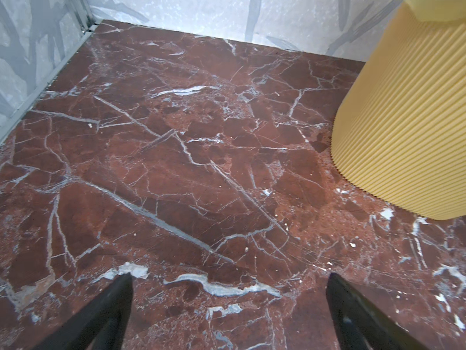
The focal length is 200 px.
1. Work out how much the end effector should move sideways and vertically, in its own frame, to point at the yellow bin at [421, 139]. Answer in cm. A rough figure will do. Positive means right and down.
[19, -3]
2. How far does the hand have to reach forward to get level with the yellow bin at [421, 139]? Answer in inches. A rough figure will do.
5
